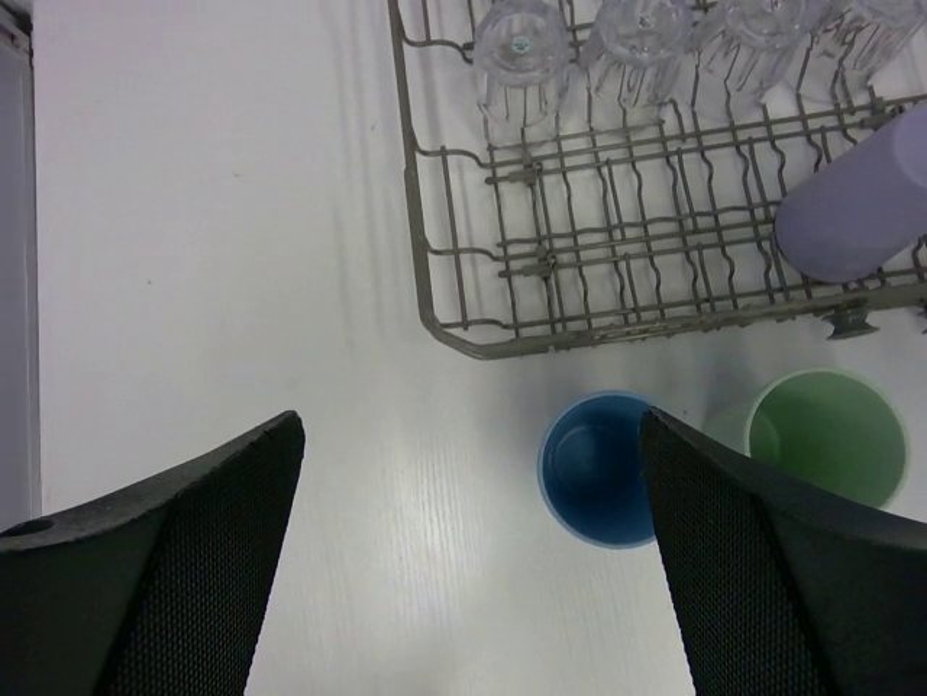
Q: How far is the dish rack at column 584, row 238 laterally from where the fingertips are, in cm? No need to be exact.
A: 9 cm to the right
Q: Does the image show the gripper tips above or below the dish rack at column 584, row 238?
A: Below
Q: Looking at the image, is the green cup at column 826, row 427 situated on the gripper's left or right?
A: Right
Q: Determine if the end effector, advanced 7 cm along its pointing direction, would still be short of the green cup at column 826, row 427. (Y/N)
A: Y
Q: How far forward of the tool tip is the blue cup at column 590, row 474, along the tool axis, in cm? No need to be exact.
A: 12 cm
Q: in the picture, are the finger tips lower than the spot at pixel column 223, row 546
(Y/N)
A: N
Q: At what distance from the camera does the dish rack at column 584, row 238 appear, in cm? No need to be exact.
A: 47 cm
